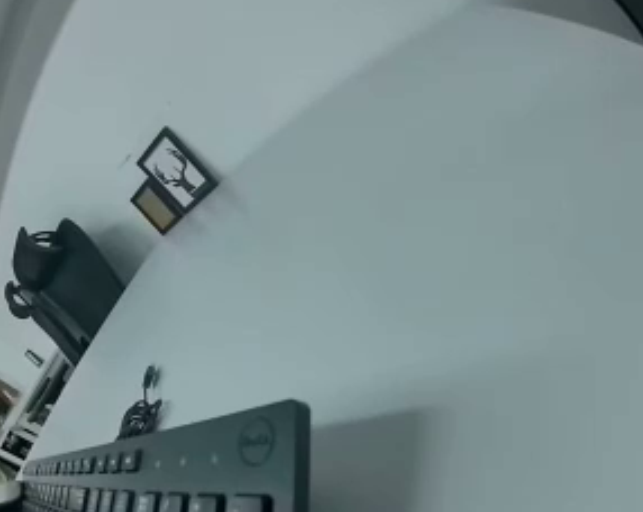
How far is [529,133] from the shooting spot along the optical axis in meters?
0.192

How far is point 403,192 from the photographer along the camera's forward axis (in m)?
0.229

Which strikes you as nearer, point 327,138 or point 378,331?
point 378,331

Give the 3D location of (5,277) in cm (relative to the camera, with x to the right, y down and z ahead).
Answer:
(-165.2, -2.2, 138.9)

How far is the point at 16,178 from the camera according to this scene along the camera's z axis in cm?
100.8

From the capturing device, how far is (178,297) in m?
0.407

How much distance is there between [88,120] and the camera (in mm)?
870

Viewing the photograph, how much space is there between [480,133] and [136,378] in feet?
1.220

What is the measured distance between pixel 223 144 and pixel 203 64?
20.2cm

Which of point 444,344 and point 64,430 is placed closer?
point 444,344

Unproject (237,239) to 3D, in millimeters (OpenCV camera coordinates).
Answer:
(-97, -22, 404)

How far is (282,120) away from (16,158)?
0.938 metres

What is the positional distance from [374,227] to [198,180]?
0.831 meters

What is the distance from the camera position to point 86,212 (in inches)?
42.28

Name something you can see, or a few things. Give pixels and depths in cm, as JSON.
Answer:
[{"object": "keyboard", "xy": [216, 501], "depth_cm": 8.2}]

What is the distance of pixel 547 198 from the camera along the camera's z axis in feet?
0.483

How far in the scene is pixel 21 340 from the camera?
1844 millimetres

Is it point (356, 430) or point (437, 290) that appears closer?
point (356, 430)
